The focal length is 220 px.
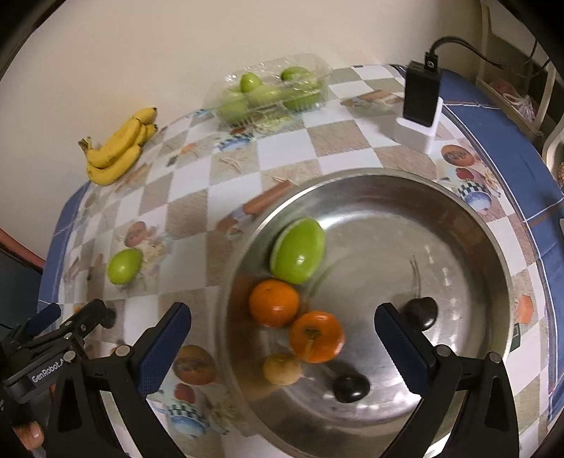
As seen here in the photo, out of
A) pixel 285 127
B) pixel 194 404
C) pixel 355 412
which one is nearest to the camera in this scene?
pixel 355 412

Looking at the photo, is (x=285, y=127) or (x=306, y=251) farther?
(x=285, y=127)

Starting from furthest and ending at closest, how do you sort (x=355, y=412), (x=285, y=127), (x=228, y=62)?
(x=228, y=62) → (x=285, y=127) → (x=355, y=412)

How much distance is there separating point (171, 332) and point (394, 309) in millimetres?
104

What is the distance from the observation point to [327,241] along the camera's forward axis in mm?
180

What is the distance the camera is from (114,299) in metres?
0.218

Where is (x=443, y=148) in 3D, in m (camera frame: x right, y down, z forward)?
(0.196, -0.102, 0.198)

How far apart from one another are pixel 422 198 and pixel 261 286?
150 millimetres

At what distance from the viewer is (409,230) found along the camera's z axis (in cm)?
16.5

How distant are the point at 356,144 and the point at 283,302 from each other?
190mm

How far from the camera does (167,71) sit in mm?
302

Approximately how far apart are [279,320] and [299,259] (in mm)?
45

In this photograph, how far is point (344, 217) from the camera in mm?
183

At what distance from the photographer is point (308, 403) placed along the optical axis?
122 mm

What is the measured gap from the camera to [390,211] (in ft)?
0.569

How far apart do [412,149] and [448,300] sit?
169 millimetres

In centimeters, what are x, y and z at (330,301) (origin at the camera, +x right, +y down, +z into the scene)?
(3.7, 5.6, 15.9)

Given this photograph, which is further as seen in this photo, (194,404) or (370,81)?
(370,81)

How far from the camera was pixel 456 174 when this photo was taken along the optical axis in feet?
0.584

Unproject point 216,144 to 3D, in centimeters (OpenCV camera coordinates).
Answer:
(-9.4, -12.3, 29.0)

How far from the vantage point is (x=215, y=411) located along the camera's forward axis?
132mm

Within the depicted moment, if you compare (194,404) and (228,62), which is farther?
(228,62)

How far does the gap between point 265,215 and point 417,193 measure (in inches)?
5.11
